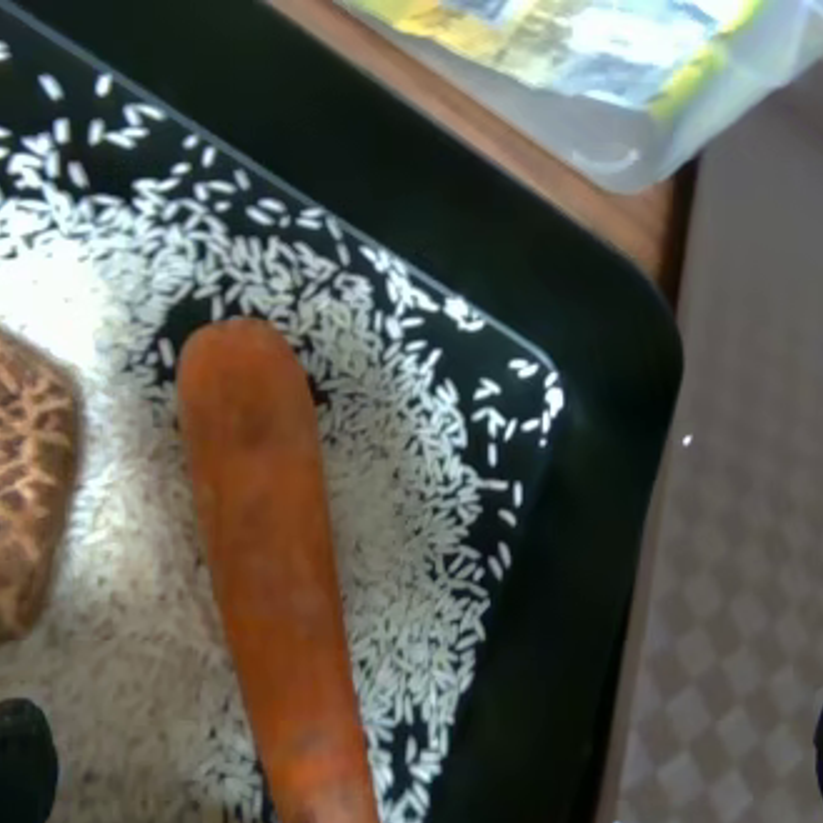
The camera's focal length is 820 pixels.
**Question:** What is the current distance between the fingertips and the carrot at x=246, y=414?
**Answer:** 92 mm.

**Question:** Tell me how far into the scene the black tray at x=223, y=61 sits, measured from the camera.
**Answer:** 202 mm.

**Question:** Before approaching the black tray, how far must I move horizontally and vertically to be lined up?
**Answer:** Left: 53 mm / up: 71 mm.

